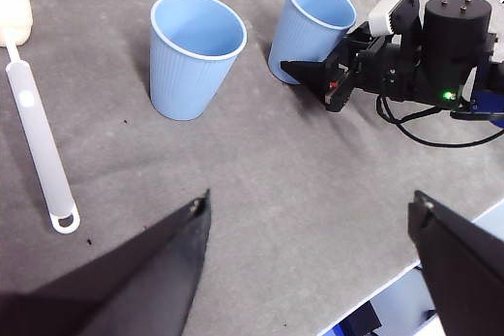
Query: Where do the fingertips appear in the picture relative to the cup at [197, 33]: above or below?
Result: below
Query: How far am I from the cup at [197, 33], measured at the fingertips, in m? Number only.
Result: 0.344
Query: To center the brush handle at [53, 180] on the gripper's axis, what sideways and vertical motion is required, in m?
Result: 0.202 to the left; 0.095 down
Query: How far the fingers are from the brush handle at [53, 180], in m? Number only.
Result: 0.295
